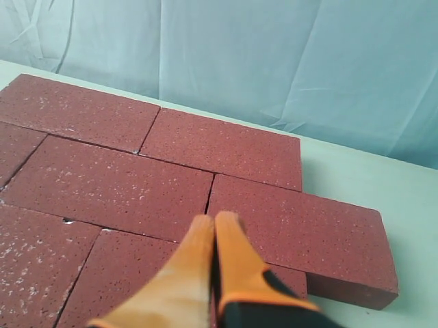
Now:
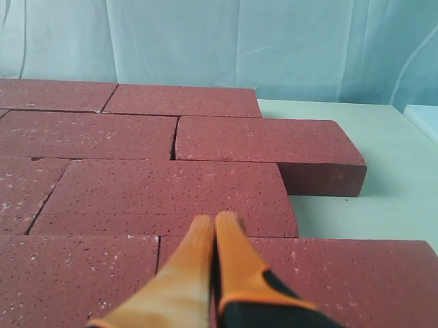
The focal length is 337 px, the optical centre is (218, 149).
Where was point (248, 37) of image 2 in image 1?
[307, 74]
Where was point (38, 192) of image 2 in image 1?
[65, 275]
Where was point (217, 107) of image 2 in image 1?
[257, 166]
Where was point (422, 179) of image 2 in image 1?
out of view
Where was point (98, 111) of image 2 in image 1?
[135, 152]
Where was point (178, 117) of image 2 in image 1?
[214, 174]
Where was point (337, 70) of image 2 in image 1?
[397, 125]
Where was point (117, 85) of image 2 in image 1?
[159, 109]
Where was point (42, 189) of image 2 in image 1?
[68, 271]
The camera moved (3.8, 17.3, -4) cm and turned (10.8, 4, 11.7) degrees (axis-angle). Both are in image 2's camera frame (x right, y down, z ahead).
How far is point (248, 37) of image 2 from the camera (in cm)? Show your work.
In image 1: (307, 74)
Lens distortion: small
With the camera's turn undone = (307, 74) rotated by (-10.8, -4, -11.7) degrees = (270, 126)
Disparity in y = 126 - 37 = 89 px
Pixels from centre = 126 - 149 = -23 px
Depth = (focal length * move down - pixels from centre * move ahead) / disparity = (337 * 17.3 - (-23) * (-4)) / 89 = (5830.1 - 92) / 89 = 5738.1 / 89 = 64.5 cm
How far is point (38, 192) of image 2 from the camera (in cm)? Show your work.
In image 1: (65, 275)
Lens distortion: small
With the camera's turn undone = (65, 275) rotated by (-10.8, -4, -11.7) degrees = (58, 396)
Disparity in y = 396 - 192 = 204 px
Pixels from centre = 396 - 149 = 247 px
Depth = (focal length * move down - pixels from centre * move ahead) / disparity = (337 * 17.3 - 247 * (-4)) / 204 = (5830.1 - (-988)) / 204 = 6818.1 / 204 = 33.4 cm
